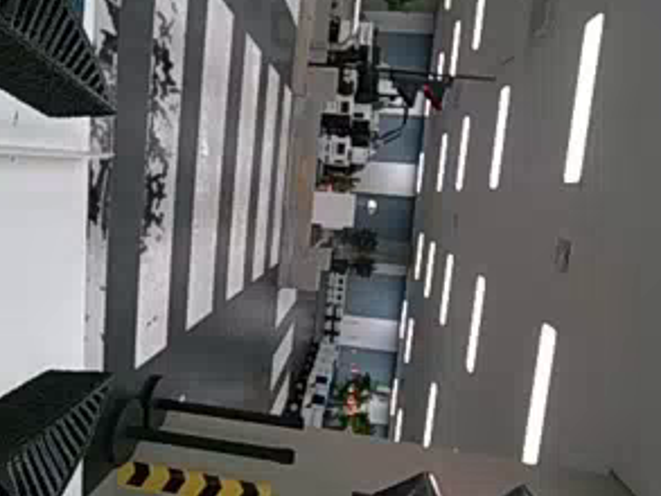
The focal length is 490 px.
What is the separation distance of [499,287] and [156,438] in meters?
4.362

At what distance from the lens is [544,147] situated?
4.722 metres

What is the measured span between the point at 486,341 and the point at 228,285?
3.301m

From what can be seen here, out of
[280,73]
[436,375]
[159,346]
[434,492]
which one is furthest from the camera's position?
[436,375]

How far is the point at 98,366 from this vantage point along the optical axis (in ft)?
6.948

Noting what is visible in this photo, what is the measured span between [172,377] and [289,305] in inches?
198.28

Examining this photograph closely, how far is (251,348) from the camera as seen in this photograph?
545.1cm

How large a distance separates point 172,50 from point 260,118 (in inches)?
85.87

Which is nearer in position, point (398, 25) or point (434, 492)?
point (434, 492)

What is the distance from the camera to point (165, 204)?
8.810 feet

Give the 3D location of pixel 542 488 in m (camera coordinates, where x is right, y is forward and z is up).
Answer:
(1.137, 2.740, -1.300)

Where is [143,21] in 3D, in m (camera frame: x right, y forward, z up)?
(-0.873, 2.194, 1.059)

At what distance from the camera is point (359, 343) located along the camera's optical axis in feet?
47.759

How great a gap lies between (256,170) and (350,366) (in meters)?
10.800

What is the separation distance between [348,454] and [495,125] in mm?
5115

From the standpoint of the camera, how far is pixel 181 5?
2609 mm

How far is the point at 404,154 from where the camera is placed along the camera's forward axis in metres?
13.967

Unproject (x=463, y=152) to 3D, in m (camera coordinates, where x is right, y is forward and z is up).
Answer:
(2.240, 8.519, 1.636)

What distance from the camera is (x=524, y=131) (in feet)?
17.659

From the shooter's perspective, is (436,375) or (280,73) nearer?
(280,73)

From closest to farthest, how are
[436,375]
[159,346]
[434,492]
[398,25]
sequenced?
1. [434,492]
2. [159,346]
3. [436,375]
4. [398,25]

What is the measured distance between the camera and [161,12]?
2373 millimetres

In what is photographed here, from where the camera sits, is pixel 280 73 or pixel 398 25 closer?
pixel 280 73
